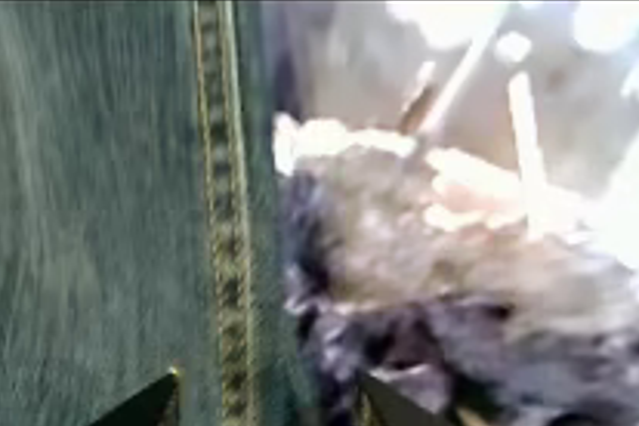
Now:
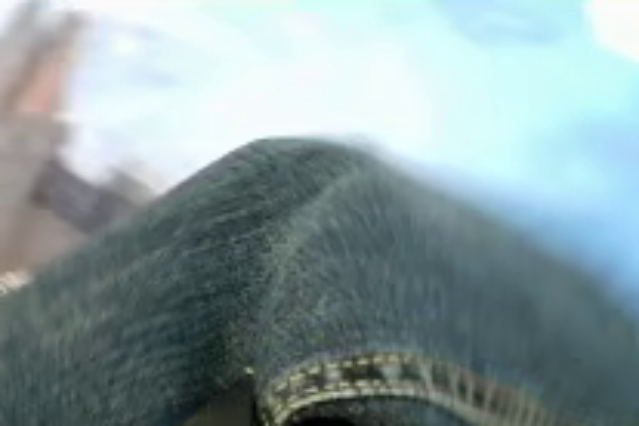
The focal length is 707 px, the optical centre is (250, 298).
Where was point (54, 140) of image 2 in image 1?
out of view
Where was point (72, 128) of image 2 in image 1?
out of view
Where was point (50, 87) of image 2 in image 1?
out of view
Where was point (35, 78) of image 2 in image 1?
out of view
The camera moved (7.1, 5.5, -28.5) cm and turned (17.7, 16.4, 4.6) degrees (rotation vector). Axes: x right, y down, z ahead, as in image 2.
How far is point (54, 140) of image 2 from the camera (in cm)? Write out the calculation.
Same point in image 1: out of view, so can't triangulate
Depth by eye: about 45.8 cm
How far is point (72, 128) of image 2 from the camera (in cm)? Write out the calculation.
Same point in image 1: out of view, so can't triangulate
Depth by eye: about 45.4 cm
